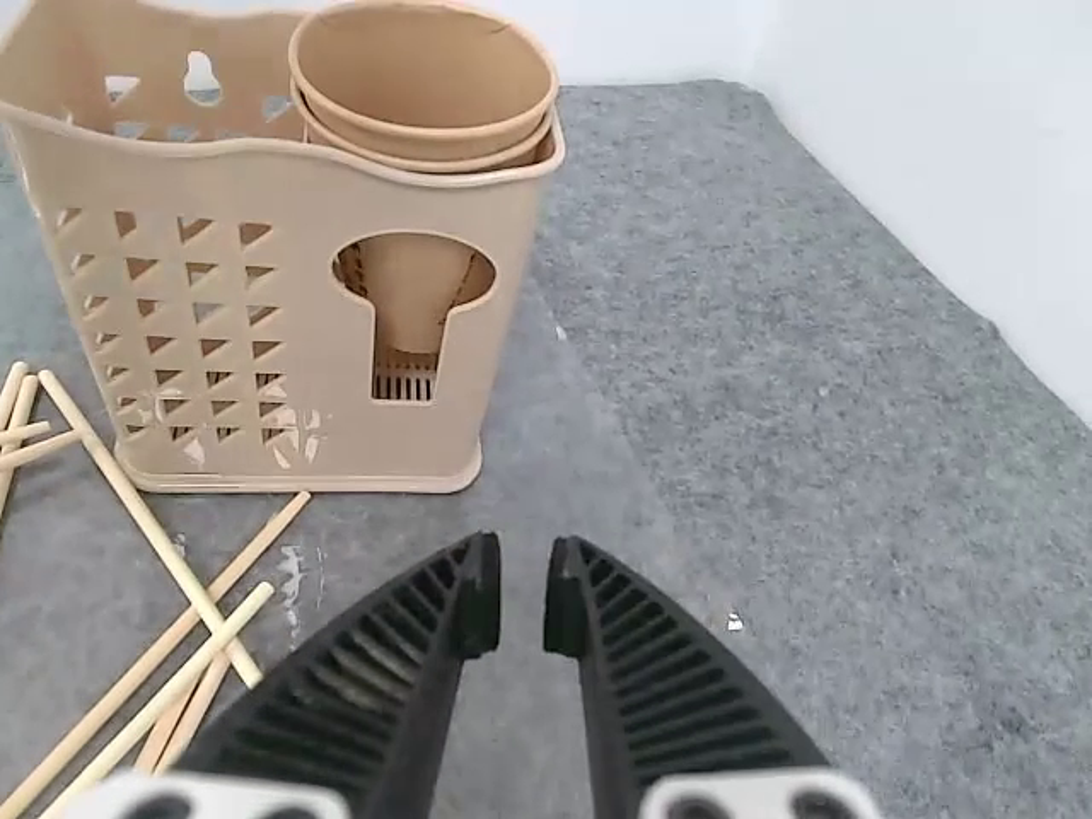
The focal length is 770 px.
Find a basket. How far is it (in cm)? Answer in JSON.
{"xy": [258, 342], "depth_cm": 25.9}
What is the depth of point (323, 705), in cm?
8.8
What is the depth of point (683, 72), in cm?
64.0
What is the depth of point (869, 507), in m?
0.391
